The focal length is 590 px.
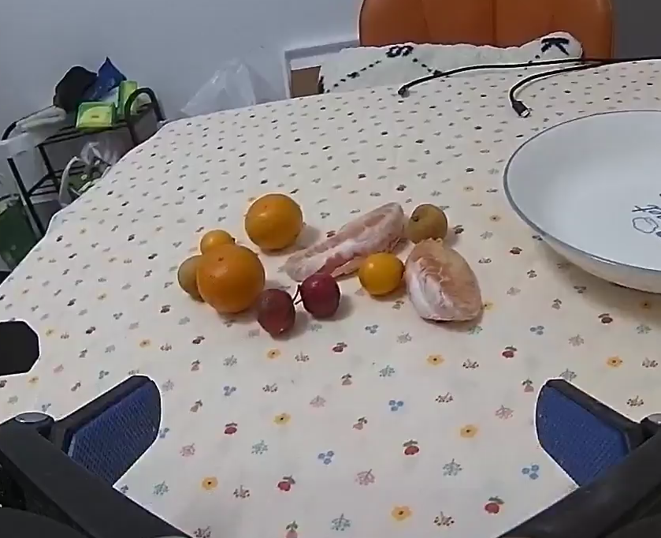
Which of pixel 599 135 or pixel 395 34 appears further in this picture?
pixel 395 34

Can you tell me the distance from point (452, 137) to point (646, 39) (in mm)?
1550

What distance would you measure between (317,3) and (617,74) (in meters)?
1.39

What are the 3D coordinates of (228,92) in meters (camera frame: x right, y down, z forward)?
(-0.310, -0.530, 1.710)

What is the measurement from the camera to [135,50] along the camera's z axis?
192.3 cm

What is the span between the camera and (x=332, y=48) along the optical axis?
180.0 cm

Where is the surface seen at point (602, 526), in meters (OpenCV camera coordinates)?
(0.032, 0.031, 0.061)

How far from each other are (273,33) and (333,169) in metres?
1.51

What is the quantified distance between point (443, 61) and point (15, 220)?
1819 mm

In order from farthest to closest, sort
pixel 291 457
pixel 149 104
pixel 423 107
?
pixel 149 104, pixel 423 107, pixel 291 457

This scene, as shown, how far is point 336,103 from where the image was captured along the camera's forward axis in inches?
25.39

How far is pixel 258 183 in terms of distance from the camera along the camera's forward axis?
504 millimetres

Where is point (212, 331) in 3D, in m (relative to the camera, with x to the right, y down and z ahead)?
(-0.070, 0.037, 0.345)

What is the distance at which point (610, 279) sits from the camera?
0.27 metres

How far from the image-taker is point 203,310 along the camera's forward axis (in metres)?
0.37

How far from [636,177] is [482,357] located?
0.645 ft

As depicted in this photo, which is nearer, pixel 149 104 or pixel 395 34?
pixel 395 34

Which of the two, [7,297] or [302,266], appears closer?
[302,266]

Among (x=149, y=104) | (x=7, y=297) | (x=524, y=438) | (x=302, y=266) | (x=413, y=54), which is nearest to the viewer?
(x=524, y=438)

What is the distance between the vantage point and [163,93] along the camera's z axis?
2010mm

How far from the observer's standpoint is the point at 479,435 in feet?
0.80

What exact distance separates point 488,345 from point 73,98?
1992mm

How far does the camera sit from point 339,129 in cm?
57.3
